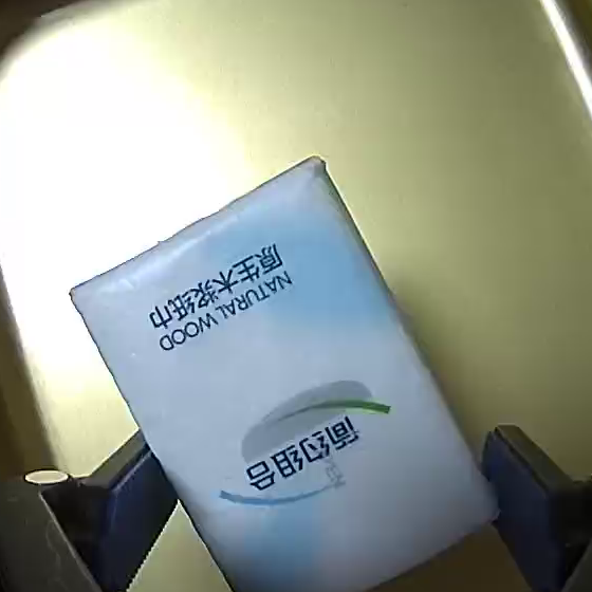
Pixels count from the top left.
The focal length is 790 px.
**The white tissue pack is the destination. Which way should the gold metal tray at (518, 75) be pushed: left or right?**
left

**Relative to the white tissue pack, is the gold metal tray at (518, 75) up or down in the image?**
up

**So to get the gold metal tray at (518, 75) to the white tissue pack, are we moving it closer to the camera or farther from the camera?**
closer

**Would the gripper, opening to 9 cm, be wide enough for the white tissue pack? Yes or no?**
yes

